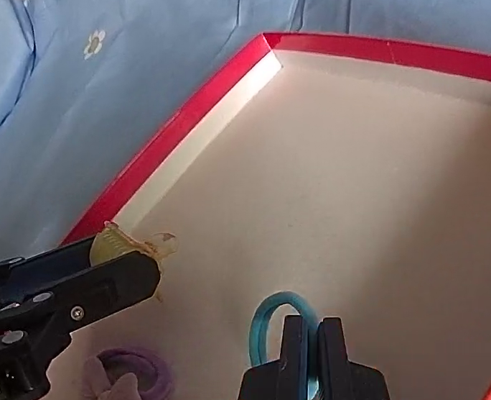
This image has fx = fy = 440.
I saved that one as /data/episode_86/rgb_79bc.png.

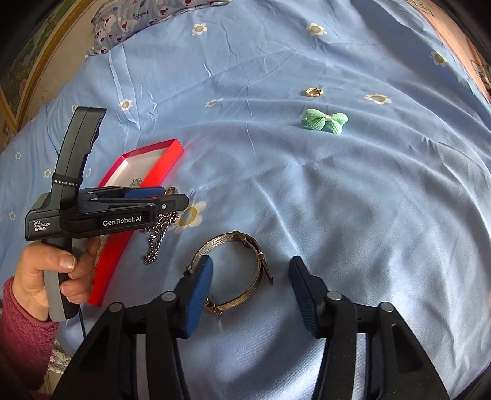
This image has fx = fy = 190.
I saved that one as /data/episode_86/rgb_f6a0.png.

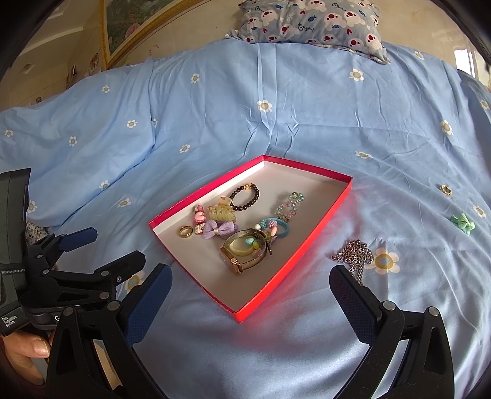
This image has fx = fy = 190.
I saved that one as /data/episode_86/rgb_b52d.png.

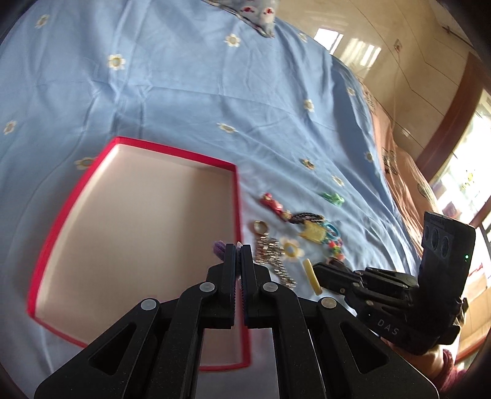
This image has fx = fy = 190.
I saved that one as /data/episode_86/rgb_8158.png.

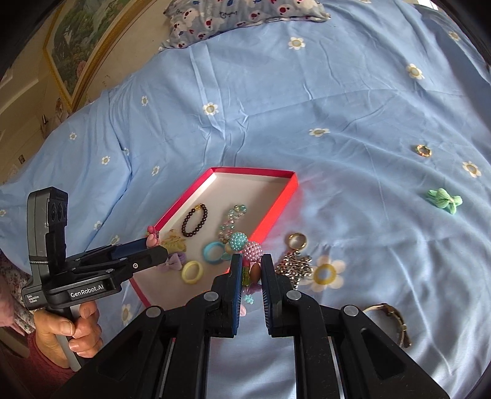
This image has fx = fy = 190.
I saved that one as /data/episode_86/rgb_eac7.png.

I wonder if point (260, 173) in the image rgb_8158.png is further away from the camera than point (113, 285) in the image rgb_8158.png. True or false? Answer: true
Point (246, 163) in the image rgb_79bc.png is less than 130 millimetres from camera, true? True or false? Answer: false
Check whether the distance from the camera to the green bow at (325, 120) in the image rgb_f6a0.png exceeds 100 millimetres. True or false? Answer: true
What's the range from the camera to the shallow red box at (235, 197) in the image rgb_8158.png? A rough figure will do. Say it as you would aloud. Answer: two hundred sixty-nine millimetres
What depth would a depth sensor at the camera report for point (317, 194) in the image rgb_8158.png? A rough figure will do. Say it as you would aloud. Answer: three hundred seventy-eight millimetres
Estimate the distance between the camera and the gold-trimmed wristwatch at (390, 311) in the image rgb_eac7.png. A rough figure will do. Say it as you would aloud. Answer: one hundred fifteen millimetres
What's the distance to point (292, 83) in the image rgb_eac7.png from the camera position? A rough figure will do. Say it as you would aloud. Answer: four hundred eight millimetres
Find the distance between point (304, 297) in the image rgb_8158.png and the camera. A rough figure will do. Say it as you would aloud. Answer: two hundred nine millimetres
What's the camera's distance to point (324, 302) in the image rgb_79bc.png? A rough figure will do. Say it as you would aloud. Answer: one hundred sixty-two millimetres
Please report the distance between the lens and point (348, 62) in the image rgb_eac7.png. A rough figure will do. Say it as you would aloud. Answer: three hundred fourteen millimetres
